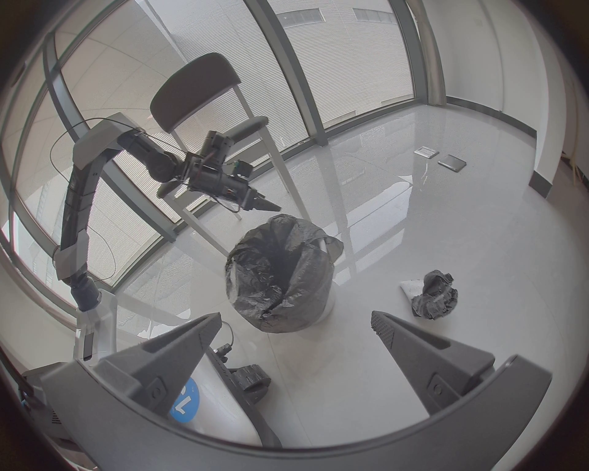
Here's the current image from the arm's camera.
How far does the camera sit from the spot at [254, 377]? Tell me briefly.
Answer: 29.3cm.
From where this photo was taken, how far away is the spot at [199, 133]? Tell me briefly.
Answer: I'd say 92.6cm.
Determine whether the spot at [376, 169] is positioned farther from the camera than the spot at [396, 345]. Reply YES or NO.
Answer: YES
Could you check which is nearer to the camera, the spot at [241, 352] or the spot at [185, 291]? Tell me briefly.
Answer: the spot at [241, 352]
What's the camera's distance to the spot at [150, 285]? Tell me briefly.
Answer: Somewhere near 93.9cm.
